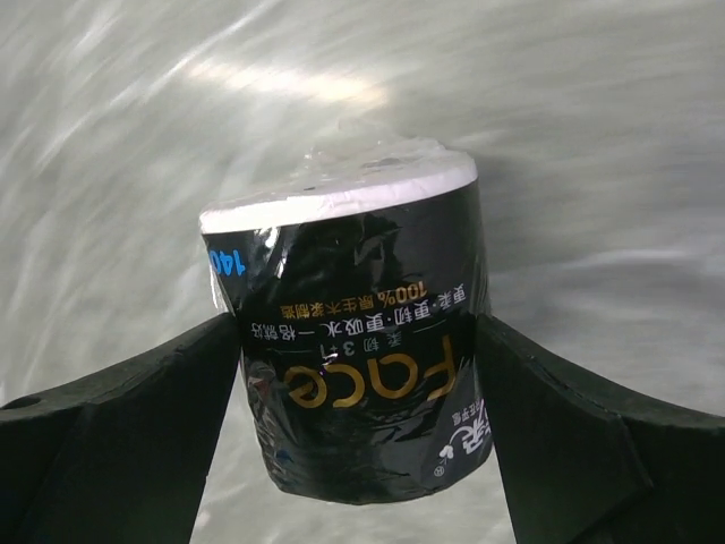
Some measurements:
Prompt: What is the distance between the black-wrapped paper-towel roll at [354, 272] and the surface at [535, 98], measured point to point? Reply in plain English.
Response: Straight line: 119 millimetres.

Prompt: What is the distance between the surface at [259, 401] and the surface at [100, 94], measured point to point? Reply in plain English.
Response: Straight line: 196 millimetres.

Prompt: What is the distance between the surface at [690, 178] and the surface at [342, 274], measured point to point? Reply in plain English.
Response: Straight line: 153 millimetres.

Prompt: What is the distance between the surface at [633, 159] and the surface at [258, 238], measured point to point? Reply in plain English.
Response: Straight line: 156 millimetres.

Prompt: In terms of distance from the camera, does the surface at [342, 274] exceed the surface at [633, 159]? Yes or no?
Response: no

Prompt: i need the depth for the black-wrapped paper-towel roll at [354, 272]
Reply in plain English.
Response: Close to 127 millimetres.

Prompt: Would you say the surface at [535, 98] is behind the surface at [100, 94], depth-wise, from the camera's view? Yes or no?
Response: no

